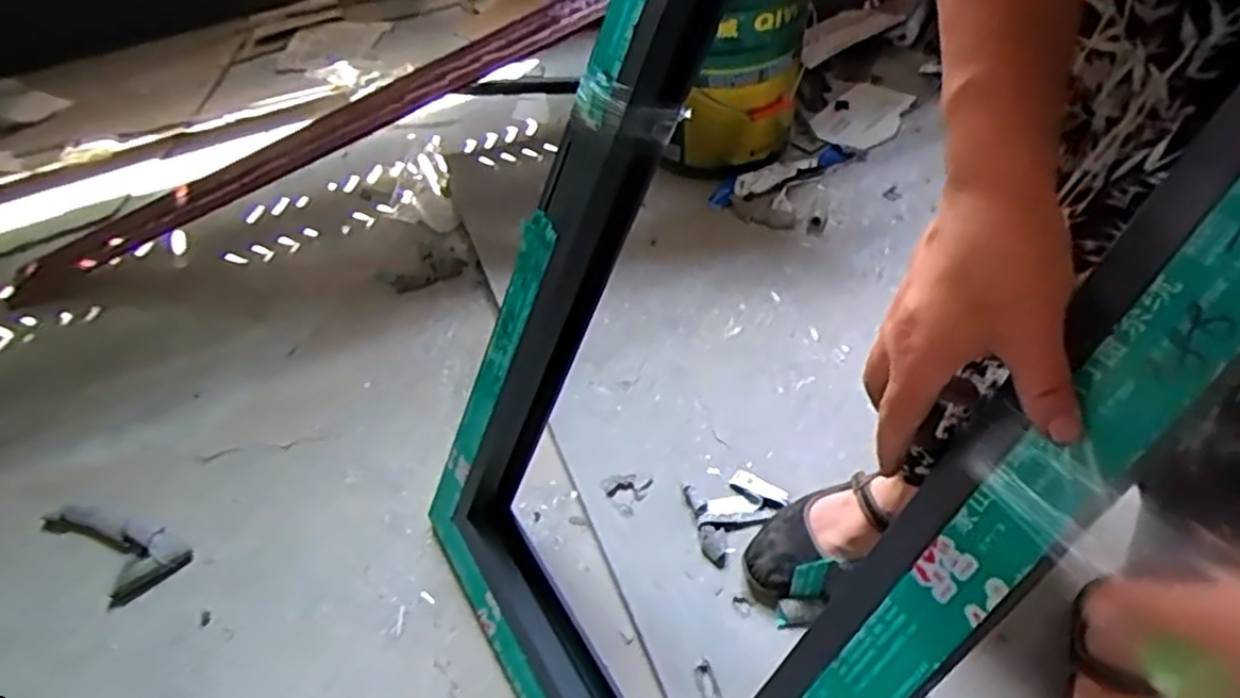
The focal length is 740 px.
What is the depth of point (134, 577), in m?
0.867
